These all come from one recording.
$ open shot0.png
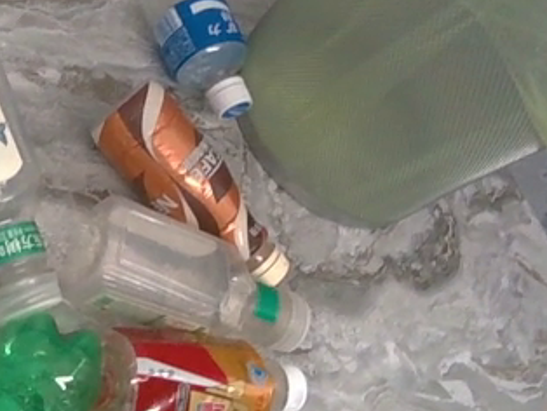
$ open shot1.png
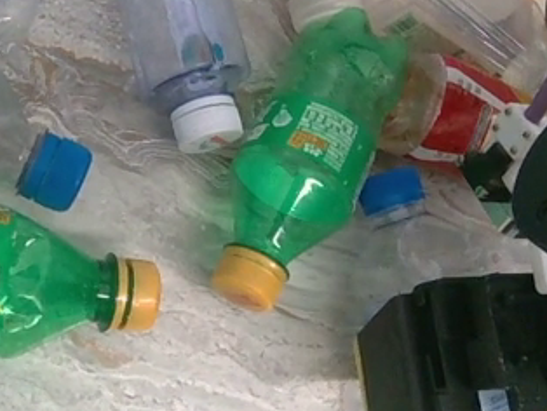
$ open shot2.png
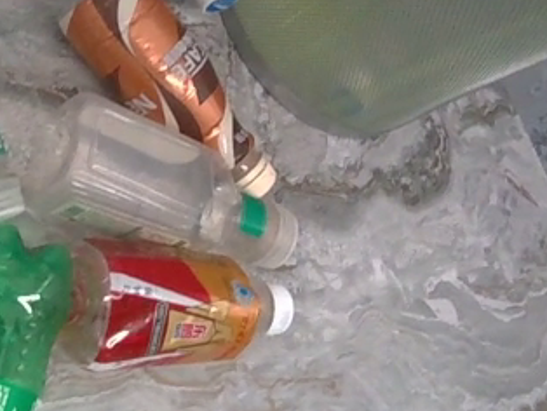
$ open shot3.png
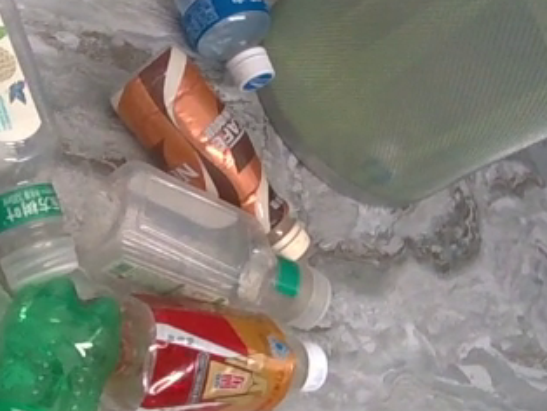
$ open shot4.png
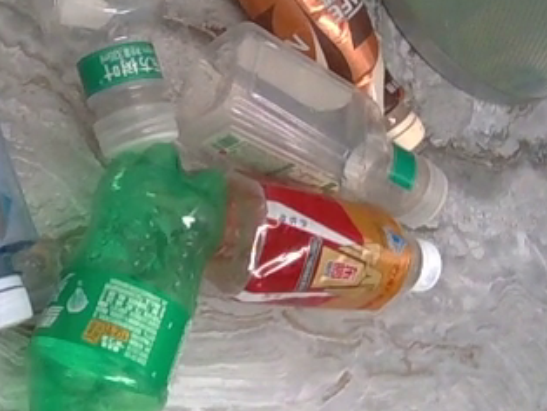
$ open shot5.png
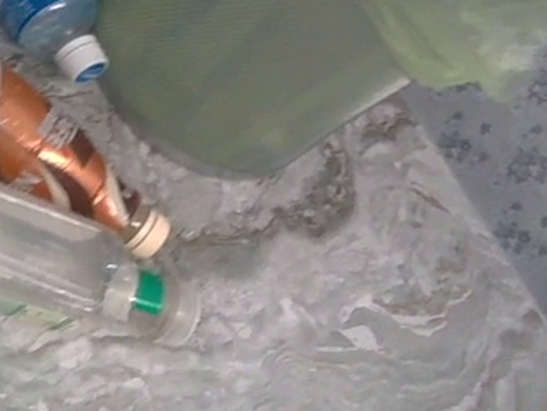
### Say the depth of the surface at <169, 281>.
It's 41.8 centimeters away.

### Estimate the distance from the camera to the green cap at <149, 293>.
I'd estimate 40.1 centimeters.

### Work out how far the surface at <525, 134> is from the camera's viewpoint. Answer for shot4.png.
About 53.5 centimeters from the camera.

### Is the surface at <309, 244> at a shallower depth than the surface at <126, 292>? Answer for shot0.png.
no

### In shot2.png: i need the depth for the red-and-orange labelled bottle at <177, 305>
Looks like 33.0 centimeters.

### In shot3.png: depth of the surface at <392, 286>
Maybe 54.9 centimeters.

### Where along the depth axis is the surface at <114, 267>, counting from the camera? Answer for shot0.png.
It's 37.6 centimeters away.

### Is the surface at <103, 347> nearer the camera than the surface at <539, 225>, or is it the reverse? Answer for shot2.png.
The surface at <103, 347> is closer to the camera.

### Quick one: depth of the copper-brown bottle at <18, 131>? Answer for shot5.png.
37.8 centimeters from the camera.

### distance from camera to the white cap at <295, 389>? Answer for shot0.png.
The depth is 43.4 centimeters.

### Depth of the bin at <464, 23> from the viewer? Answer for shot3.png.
Estimated at 41.7 centimeters.

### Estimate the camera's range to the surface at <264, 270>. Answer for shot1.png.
It's roughly 29.9 centimeters from the lens.

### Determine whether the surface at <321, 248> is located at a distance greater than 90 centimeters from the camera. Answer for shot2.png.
no

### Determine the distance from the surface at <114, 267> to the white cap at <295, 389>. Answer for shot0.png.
Roughly 14.0 centimeters.

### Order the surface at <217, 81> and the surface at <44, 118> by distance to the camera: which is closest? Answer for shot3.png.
Pretty sure it's the surface at <44, 118>.

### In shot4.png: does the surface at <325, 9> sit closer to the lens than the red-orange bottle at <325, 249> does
no

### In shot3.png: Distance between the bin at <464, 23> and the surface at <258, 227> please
It's about 17.4 centimeters.

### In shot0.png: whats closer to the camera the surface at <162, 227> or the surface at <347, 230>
The surface at <162, 227>, by the look of it.

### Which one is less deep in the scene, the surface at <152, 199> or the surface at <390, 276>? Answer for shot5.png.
The surface at <152, 199>, by the look of it.

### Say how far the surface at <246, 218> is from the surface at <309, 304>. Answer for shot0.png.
9.5 centimeters

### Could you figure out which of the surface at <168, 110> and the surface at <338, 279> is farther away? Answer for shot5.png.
The surface at <338, 279> is further away.

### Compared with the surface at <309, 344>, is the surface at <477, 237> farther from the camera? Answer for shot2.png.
yes

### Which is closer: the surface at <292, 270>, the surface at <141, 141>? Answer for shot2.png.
The surface at <141, 141>, it seems.

